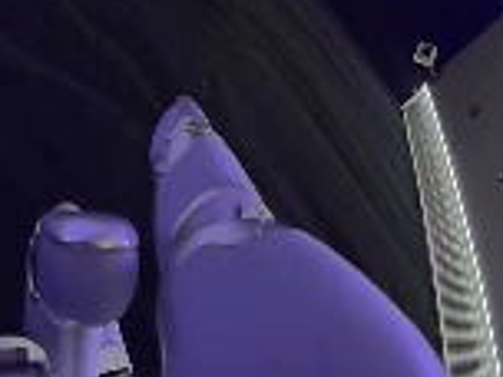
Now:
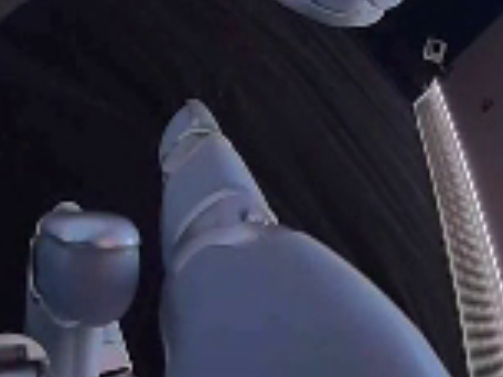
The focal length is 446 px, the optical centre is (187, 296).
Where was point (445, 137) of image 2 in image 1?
[431, 139]
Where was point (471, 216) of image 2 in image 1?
[455, 219]
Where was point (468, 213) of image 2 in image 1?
[452, 215]
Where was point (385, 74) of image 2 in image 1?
[376, 75]
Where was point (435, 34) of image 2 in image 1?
[426, 38]
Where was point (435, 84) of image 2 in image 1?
[425, 88]
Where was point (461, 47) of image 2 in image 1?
[452, 53]
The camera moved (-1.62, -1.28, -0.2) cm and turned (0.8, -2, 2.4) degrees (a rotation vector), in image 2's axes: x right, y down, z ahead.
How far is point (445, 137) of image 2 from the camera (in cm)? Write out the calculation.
Same point in image 1: (431, 139)
Lens distortion: too large to triangulate
Depth ≈ 223.5 cm
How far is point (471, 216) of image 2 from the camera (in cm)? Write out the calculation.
Same point in image 1: (455, 219)
Lens distortion: too large to triangulate
Depth ≈ 187.9 cm
